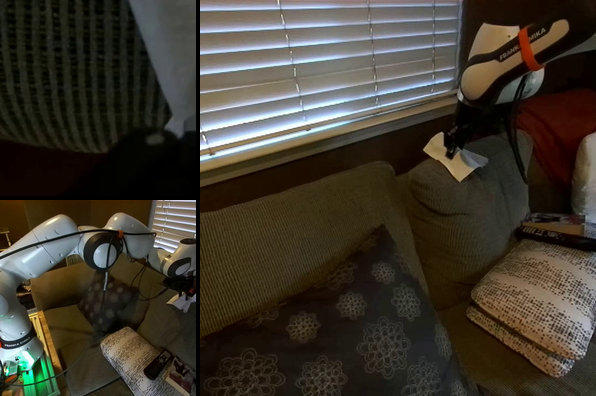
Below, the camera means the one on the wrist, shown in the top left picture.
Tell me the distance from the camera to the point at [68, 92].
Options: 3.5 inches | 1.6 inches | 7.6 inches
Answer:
7.6 inches
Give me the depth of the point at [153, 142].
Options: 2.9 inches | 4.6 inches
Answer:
4.6 inches
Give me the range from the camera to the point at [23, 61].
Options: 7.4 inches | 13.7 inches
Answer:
7.4 inches
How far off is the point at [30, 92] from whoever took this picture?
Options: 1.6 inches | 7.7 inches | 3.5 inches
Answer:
7.7 inches
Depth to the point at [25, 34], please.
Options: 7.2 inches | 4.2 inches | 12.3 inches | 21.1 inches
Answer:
7.2 inches
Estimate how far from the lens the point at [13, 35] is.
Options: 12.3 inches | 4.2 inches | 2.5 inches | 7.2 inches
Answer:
7.2 inches
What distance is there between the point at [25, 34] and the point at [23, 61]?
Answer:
0.4 inches
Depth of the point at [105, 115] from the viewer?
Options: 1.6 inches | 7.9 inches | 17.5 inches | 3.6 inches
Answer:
7.9 inches
